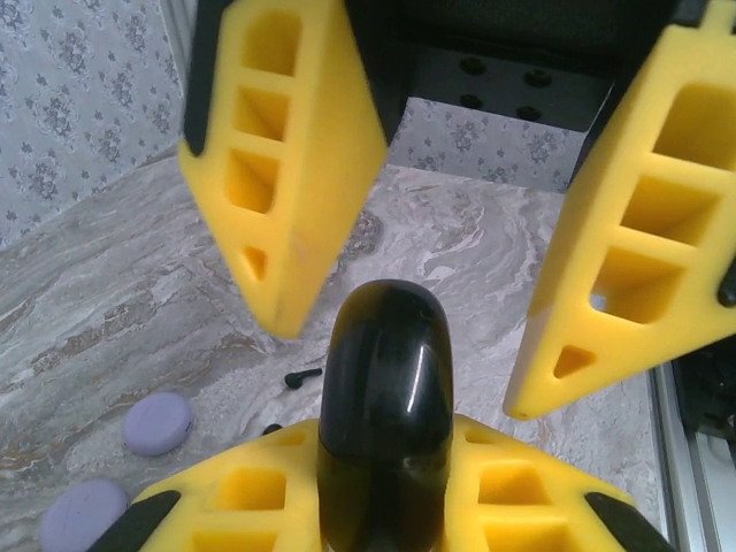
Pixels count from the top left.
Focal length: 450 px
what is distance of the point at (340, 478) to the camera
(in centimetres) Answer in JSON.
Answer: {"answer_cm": 6.2}
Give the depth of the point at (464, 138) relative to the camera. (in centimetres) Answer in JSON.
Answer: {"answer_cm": 71.6}
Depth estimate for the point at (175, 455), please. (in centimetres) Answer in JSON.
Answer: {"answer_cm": 33.4}
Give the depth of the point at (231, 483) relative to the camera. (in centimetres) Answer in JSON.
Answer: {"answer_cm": 6.8}
